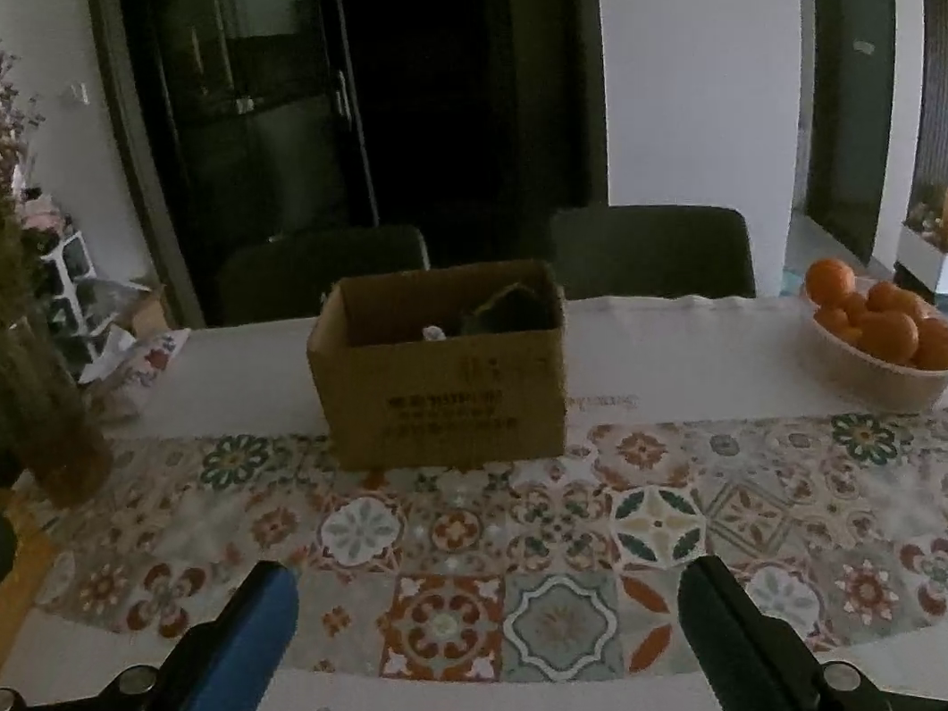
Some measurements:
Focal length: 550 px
In the real world, how wide is the brown cardboard box at (405, 401)?
229 millimetres
